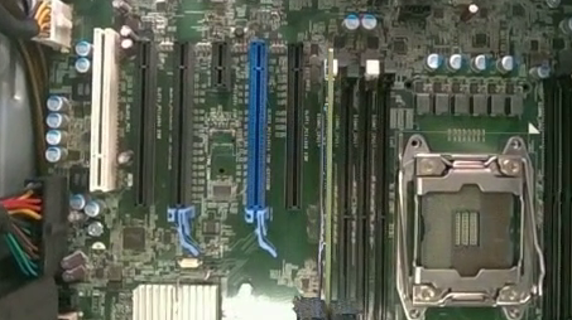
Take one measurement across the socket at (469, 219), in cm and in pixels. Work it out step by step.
Actual size ≈ 8.5 cm
Opposite edges: (469, 154), (469, 306)
Size in pixels = 306 − 154 = 152 px
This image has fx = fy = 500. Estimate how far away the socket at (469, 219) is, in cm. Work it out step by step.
Distance from the camera = focal length × actual size / size in pixels = 500 × 8.5 / 152 = 28.0 cm
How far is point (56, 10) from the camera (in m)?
0.26
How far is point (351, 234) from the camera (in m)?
0.28
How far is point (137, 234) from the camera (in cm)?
27.6
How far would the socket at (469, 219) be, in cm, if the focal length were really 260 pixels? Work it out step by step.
Distance from the camera = focal length × actual size / size in pixels = 260 × 8.5 / 152 = 14.5 cm
